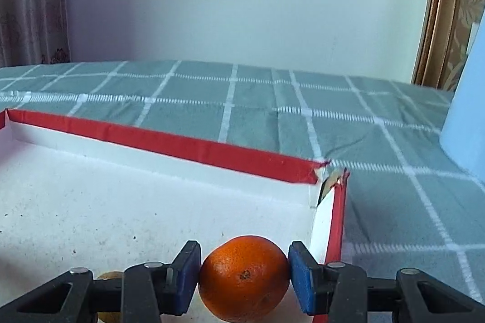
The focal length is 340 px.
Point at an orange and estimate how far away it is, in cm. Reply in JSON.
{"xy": [244, 277], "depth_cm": 12.2}
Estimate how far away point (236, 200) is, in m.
0.24
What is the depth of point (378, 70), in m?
0.91
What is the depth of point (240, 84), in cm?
45.2
